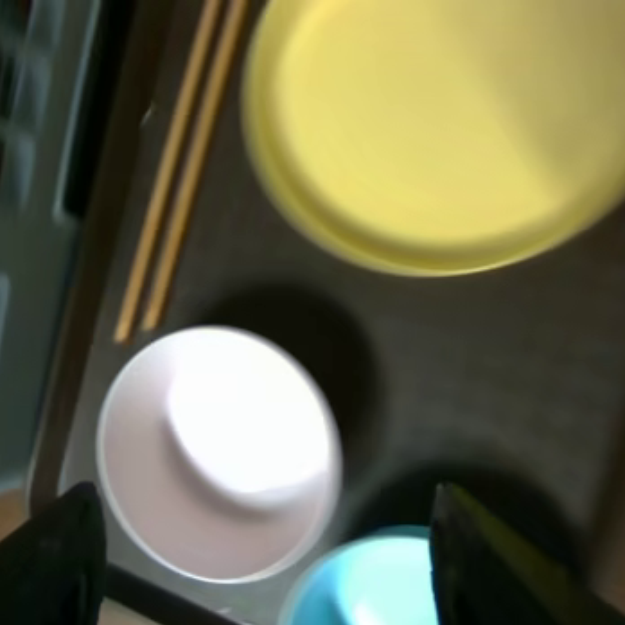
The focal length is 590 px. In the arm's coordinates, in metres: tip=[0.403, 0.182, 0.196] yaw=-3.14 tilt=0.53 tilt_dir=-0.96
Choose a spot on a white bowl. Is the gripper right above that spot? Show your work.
White bowl: at (216, 451)
Where the gripper would land: (391, 391)
Error right in the image ≈ -0.092 m
Error up in the image ≈ -0.037 m
Image right, in the arm's axes = (cos(yaw), sin(yaw)) = (cos(-3.14), sin(-3.14)) = (-1.000, -0.002)
Image up, in the arm's axes = (-sin(yaw), cos(yaw)) = (0.002, -1.000)
Move = error right · image right + error up · image up = -0.092 · (-1.000, -0.002) + (-0.037) · (0.002, -1.000) = (0.092, 0.037) m
Target = tip + move = (0.403, 0.182) + (0.092, 0.037) = (0.495, 0.219) m
Length of the move = √(0.092² + 0.037²) = 0.099 m
Lined up (within 0.02 m)? 0.099 ≥ 0.02, so no
